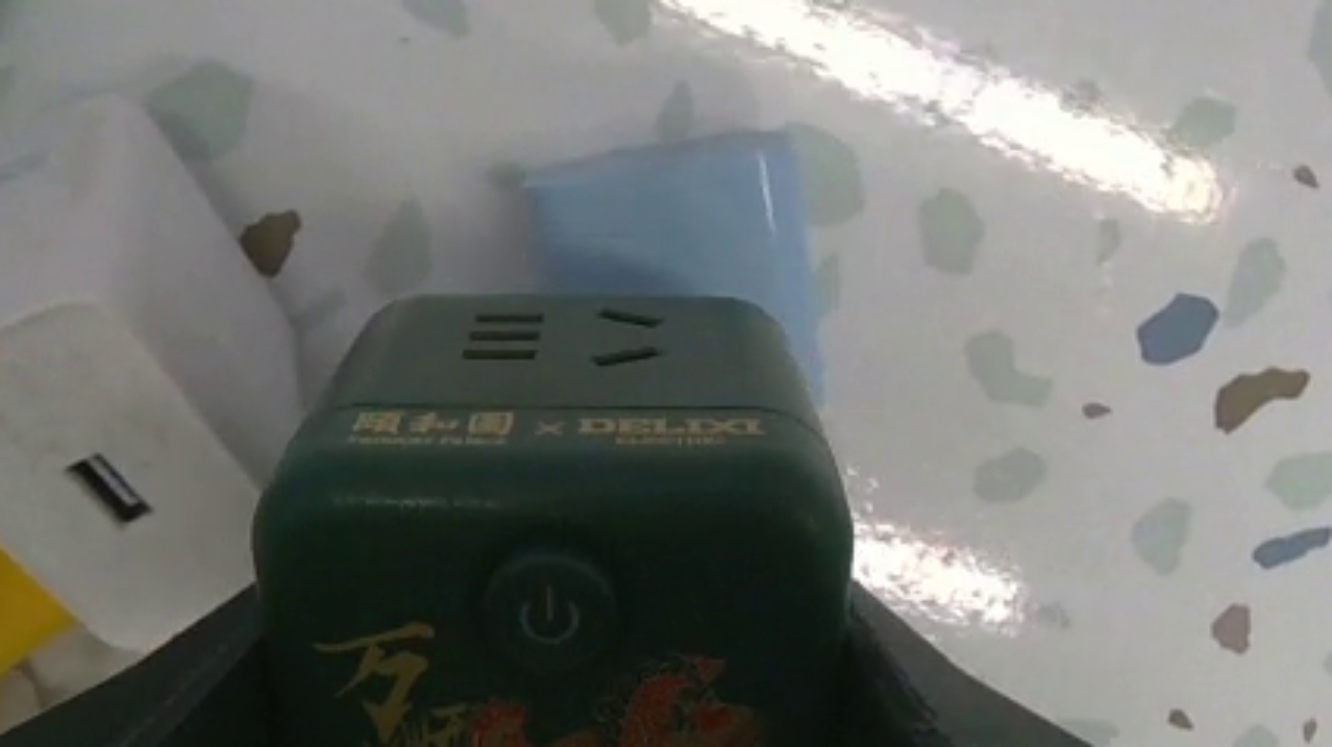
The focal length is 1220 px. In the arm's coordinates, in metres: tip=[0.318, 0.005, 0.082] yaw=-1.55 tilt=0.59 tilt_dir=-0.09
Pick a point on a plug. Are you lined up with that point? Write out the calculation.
Plug: pixel (92, 357)
Where the gripper would land: (562, 598)
Offset right in the picture ≈ -0.054 m
Offset up in the picture ≈ 0.030 m
Picture right, in the arm's axes = (cos(yaw), sin(yaw)) = (cos(-1.55), sin(-1.55)) = (0.021, -1.000)
Picture up, in the arm's axes = (-sin(yaw), cos(yaw)) = (1.000, 0.021)
Move = offset right * picture right + offset up * picture up = -0.054 * (0.021, -1.000) + 0.030 * (1.000, 0.021) = (0.029, 0.055) m
Goal = tip + move = (0.318, 0.005) + (0.029, 0.055) = (0.347, 0.060) m
Length of the move = sqrt(0.029^2 + 0.055^2) = 0.062 m
Lined up (within 0.02 m)? 0.062 >= 0.02, so no
